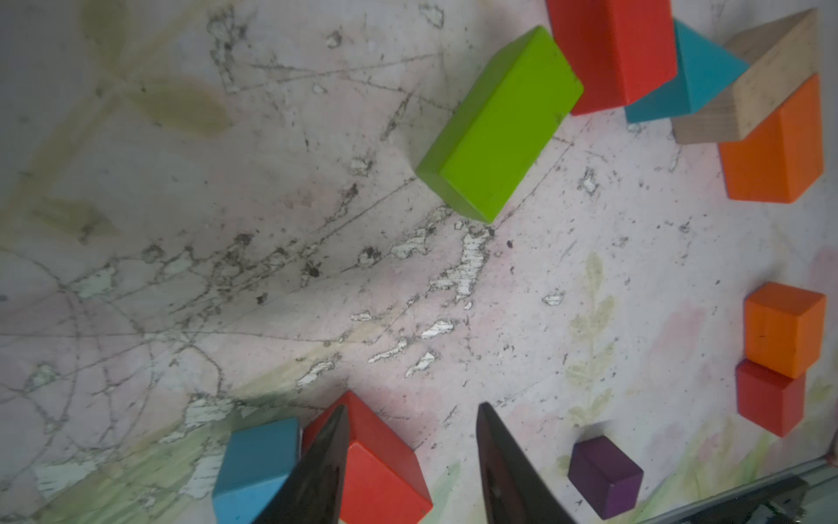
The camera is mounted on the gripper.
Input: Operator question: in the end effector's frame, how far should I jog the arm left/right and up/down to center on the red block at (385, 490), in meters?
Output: Shift 0.012 m to the left and 0.054 m down.
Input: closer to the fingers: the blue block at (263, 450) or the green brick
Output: The blue block is the nearer one.
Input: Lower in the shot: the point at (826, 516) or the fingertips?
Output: The point at (826, 516) is lower in the shot.
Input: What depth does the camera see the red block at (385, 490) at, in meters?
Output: Depth: 0.127 m.
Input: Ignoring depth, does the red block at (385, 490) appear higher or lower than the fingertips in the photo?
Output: The red block at (385, 490) is lower in the photo.
